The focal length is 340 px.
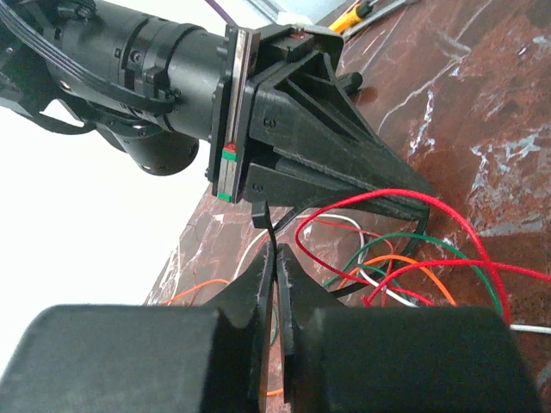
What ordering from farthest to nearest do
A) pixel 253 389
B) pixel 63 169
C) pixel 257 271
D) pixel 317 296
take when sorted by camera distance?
pixel 63 169 > pixel 257 271 > pixel 317 296 > pixel 253 389

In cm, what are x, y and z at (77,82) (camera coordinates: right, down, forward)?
(-10.5, -6.7, 17.7)

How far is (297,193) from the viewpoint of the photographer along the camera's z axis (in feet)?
0.488

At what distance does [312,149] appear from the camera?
0.443ft

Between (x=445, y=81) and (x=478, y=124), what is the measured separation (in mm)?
57

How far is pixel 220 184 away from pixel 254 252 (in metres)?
0.185

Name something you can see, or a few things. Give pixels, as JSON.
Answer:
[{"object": "wires", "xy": [392, 262]}, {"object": "thin black zip tie", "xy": [269, 226]}]

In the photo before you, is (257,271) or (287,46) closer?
(257,271)

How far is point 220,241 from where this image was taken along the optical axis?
1.400 feet

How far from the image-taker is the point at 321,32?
217 mm

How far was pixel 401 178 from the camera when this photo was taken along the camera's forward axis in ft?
0.441

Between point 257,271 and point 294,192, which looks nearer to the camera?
point 257,271

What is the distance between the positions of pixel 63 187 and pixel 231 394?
0.607 metres

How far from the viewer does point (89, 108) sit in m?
0.219

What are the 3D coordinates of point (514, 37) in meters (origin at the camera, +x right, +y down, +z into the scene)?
(0.139, -0.099, 0.195)

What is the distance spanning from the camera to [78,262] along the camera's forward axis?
1.854 feet

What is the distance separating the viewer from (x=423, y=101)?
23.5 cm

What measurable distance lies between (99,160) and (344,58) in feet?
1.393
